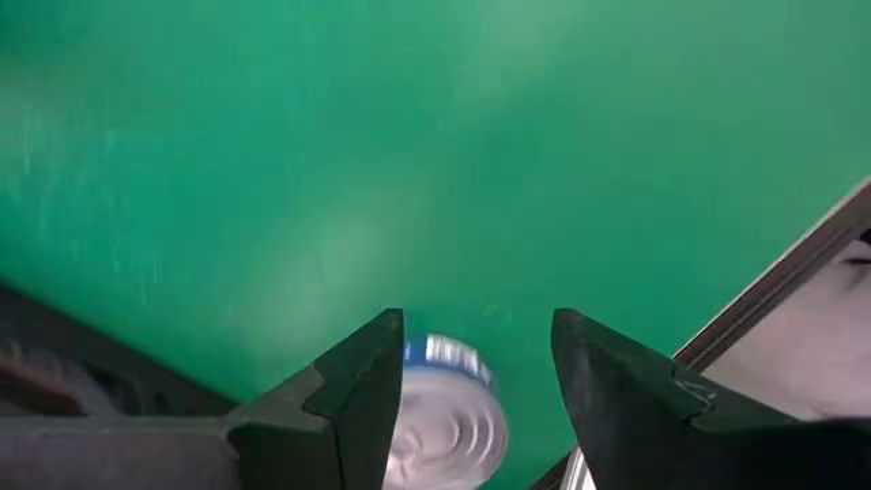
1. How far forward is the tin at (441, 423), measured from the fingertips along where the gripper points? (Unit: m)
That'd be 0.08 m.
2. How far apart sideways are the gripper tips and the tin at (441, 423), and in what direction? (Unit: m)
It comes to 0.01 m to the left.
3. Quick one: in the hand's frame, is the tin at (441, 423) up or down from the tool line, and how far? (Unit: m)
Just 0.10 m down.
